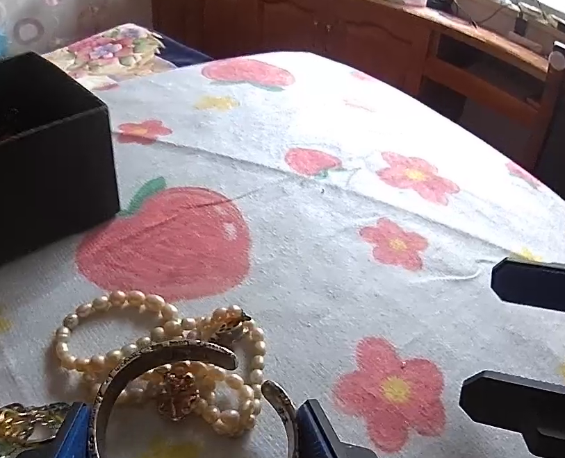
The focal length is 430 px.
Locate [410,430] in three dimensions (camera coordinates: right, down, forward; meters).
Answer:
(0.047, 0.066, 0.131)

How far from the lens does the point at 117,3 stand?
1.852 m

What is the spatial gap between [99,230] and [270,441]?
122 mm

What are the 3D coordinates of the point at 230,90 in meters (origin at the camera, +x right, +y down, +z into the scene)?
(-0.037, -0.110, 0.325)

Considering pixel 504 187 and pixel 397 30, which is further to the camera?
pixel 397 30

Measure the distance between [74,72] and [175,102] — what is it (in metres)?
1.018

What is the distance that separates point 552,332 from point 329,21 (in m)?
1.417

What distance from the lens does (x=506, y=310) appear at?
18.5 centimetres

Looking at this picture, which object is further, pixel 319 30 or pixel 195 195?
pixel 319 30

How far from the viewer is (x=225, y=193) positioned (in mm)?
217

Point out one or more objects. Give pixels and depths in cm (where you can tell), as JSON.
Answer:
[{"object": "pearl necklace", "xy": [128, 344]}, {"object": "green-and-gold charm", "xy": [3, 434], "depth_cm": 9.5}]

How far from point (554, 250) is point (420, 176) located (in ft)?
0.331

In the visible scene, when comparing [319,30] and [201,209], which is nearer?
[201,209]

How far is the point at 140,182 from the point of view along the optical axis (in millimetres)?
215

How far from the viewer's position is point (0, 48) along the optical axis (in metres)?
1.487

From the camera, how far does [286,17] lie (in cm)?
149.2

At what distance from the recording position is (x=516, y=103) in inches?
40.99

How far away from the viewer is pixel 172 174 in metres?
0.224
